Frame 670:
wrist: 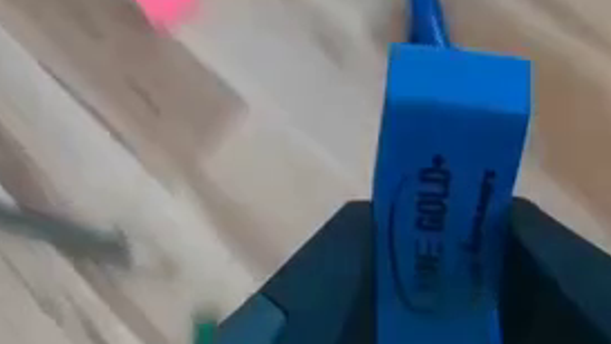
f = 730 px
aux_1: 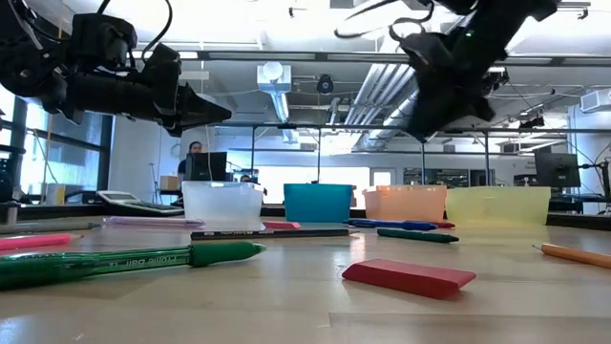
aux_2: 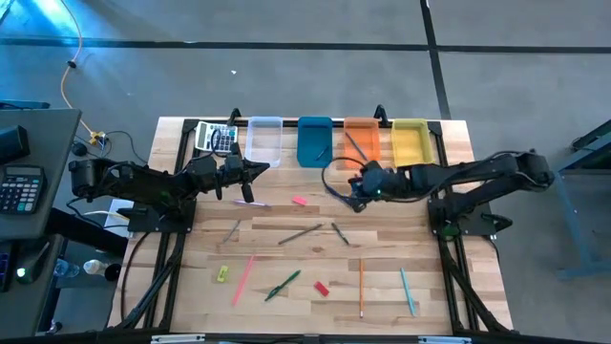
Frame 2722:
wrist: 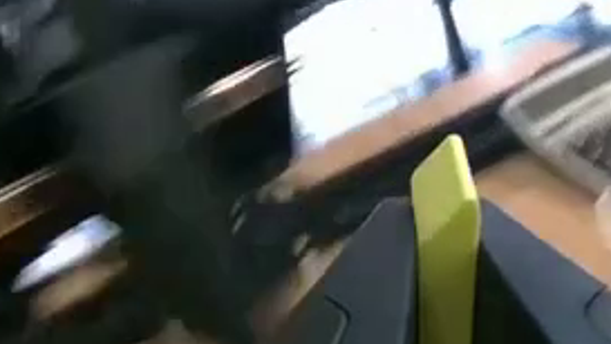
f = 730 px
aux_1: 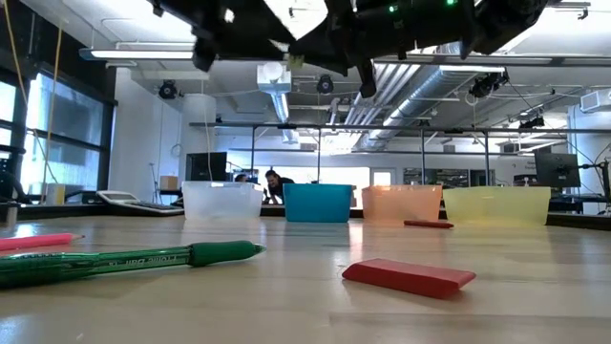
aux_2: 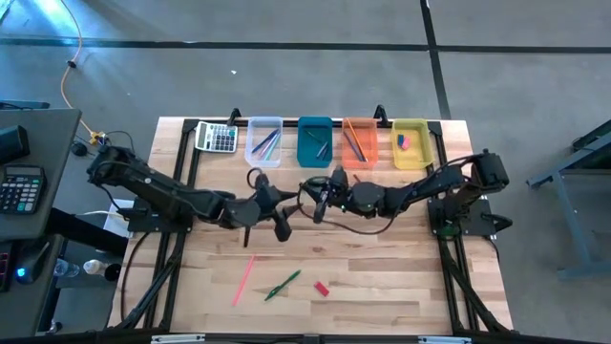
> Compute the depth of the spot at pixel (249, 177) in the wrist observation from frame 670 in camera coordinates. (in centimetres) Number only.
25.9
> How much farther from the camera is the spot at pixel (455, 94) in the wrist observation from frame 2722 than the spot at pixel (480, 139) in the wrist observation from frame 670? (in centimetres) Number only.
58.6
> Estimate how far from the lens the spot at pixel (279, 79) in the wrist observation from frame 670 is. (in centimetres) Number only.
26.1
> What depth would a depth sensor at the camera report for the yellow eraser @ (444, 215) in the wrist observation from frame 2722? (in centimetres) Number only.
9.0
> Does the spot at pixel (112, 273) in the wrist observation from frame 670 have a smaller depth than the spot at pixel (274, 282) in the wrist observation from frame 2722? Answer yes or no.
Yes.
